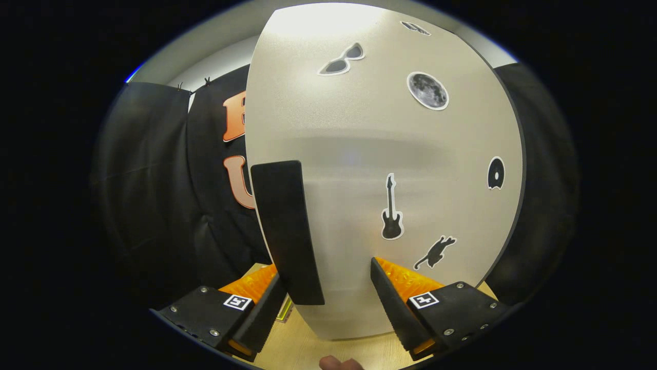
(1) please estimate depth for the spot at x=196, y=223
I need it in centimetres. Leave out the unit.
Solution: 70.0
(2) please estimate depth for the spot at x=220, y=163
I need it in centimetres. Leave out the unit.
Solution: 73.1
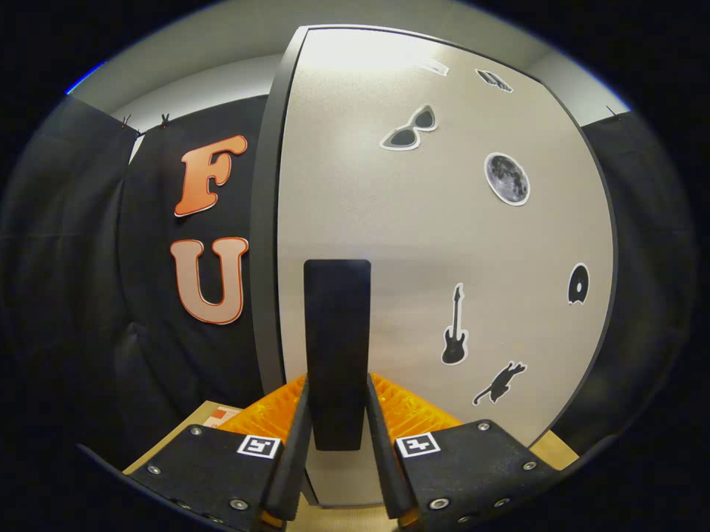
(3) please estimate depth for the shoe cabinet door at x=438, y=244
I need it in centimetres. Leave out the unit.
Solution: 15.5
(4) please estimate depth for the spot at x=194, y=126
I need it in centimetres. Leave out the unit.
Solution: 60.7
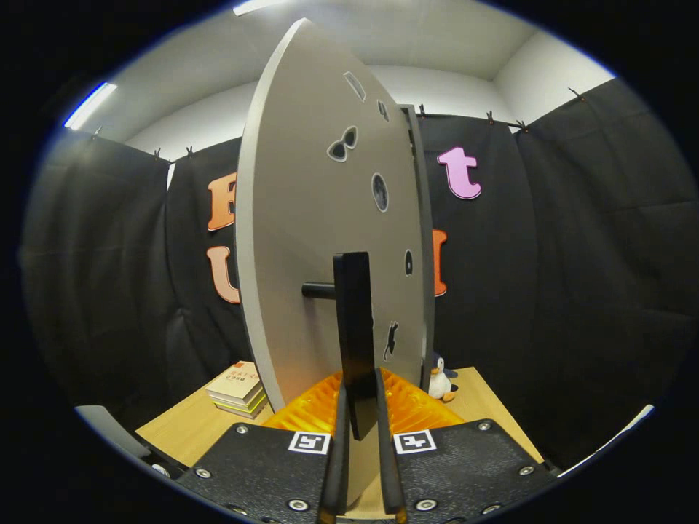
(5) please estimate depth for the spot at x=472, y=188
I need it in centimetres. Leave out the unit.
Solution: 79.2
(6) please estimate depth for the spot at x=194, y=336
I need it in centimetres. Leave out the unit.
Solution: 86.7
